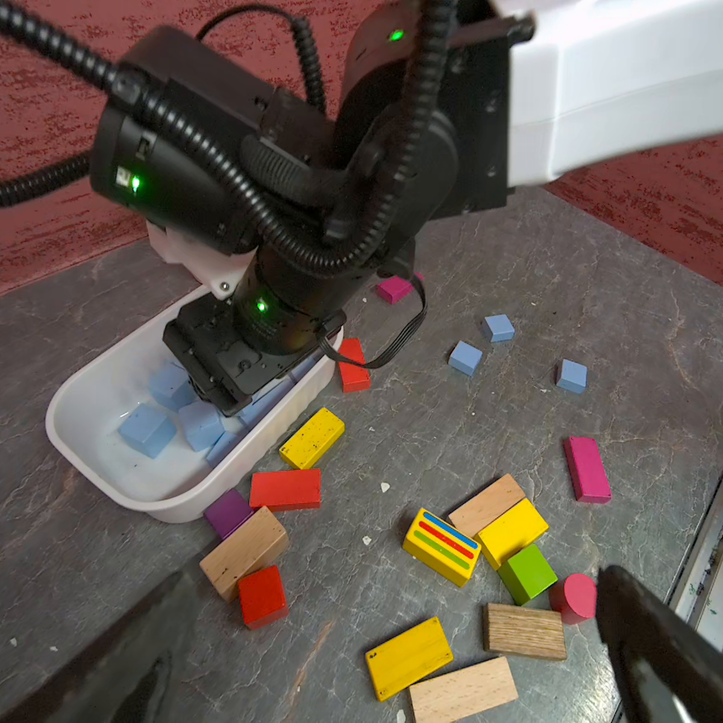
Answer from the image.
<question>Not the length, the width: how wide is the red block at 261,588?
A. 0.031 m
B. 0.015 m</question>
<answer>A</answer>
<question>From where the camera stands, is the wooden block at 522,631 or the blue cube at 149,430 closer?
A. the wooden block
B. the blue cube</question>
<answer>A</answer>
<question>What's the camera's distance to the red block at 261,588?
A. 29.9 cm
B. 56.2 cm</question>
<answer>A</answer>
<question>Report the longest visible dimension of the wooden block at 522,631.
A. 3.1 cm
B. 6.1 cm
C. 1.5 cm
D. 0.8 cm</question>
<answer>B</answer>
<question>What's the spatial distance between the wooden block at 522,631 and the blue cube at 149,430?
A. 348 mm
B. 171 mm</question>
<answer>A</answer>
